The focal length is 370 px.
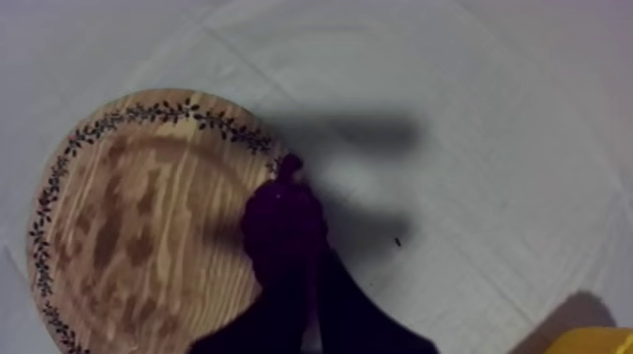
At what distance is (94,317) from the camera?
0.277 metres

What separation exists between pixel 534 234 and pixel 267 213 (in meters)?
0.250

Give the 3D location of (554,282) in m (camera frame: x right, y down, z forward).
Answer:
(0.227, 0.104, 0.304)

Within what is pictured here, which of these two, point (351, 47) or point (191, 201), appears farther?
point (351, 47)

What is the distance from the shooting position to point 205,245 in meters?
0.293

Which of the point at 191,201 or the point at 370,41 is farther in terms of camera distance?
the point at 370,41

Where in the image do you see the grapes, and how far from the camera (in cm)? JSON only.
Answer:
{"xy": [281, 218], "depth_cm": 24.8}

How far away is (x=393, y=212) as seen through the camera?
306 millimetres

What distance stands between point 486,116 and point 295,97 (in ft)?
0.592

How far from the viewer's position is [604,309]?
11.91 inches

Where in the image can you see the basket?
(589, 340)

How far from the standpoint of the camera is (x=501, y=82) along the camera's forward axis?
0.328 m

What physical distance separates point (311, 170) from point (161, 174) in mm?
133

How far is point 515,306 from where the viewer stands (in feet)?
0.982

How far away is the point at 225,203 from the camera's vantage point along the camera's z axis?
0.298 metres

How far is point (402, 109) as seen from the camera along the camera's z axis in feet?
1.047

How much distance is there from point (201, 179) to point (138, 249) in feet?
0.286

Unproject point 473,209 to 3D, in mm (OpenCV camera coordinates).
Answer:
(131, 28, 310)

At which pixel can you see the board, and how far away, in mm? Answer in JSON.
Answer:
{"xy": [122, 235], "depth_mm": 292}

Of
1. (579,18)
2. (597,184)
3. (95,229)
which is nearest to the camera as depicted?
(95,229)
